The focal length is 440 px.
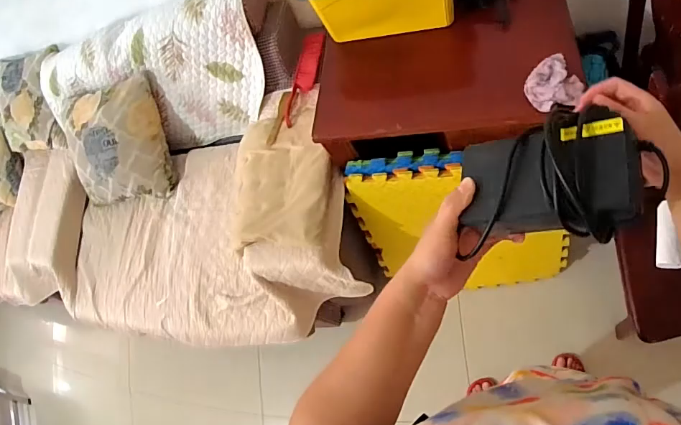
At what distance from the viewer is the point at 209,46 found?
126.9 centimetres

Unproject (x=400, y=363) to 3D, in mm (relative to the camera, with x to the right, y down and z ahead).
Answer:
(51, 150, 422)

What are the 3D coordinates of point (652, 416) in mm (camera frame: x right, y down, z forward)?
(219, 174, 254)

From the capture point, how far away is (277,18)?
1215 mm

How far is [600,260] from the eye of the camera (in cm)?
136.1

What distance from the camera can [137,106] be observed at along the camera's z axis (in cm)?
141.9

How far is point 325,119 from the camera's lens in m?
1.04

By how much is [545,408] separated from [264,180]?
102.9 centimetres

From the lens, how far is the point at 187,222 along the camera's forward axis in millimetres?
1500

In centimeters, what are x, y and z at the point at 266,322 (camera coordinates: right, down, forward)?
(-23.3, 32.0, 127.3)

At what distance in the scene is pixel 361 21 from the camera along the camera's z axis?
1014mm

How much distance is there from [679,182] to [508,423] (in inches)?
10.86

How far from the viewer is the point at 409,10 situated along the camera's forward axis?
3.155 feet

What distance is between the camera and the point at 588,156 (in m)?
0.32
